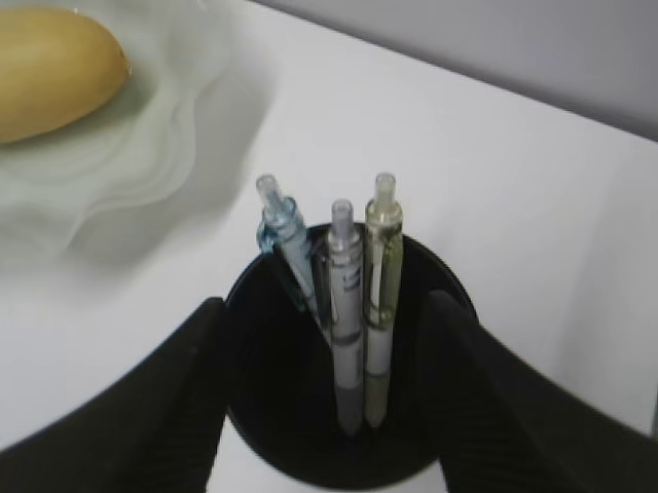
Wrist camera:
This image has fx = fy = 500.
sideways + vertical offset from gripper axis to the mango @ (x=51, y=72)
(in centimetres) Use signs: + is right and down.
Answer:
-13, -4
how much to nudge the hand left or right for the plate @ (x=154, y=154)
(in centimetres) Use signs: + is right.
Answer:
-9
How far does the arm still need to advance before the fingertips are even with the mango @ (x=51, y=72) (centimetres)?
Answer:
16
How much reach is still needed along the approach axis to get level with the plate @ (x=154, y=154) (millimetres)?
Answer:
171
